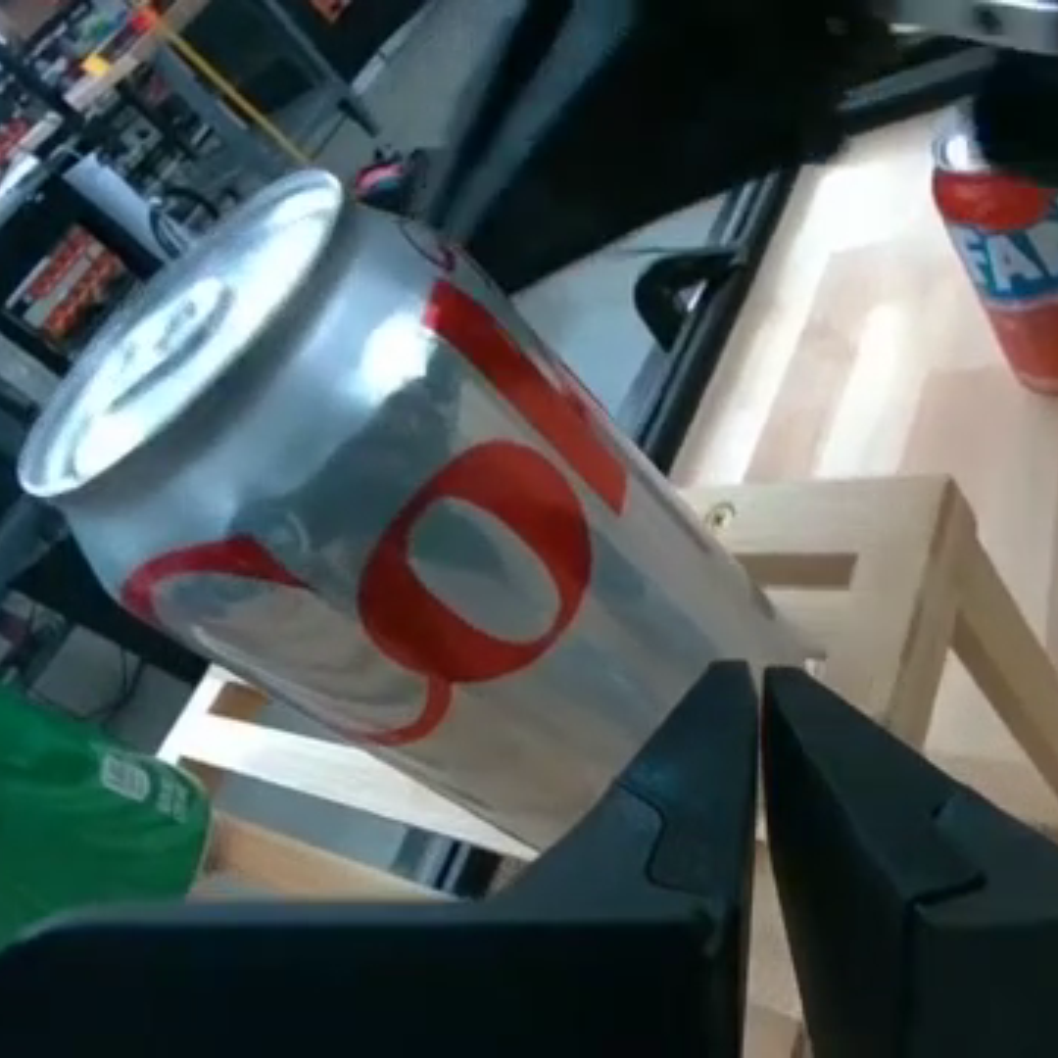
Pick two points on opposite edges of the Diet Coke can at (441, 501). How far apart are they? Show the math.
Physical size ≈ 5.9 cm
Endpoints: (241, 675), (577, 384)
Apparent size = √((577 - 241)² + (675 - 384)²) = 444 px
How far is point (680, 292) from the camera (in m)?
0.606
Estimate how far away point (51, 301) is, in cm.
377.5
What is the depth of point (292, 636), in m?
0.116
